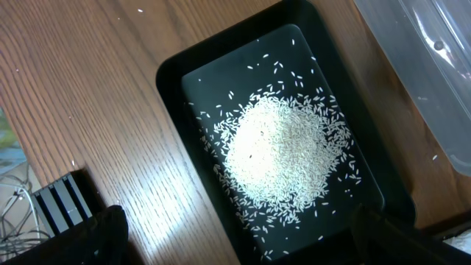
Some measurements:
**Give the distance from the end effector fingertips to the black tray at (204, 72). Round it.**
The black tray at (204, 72) is 9 in away.

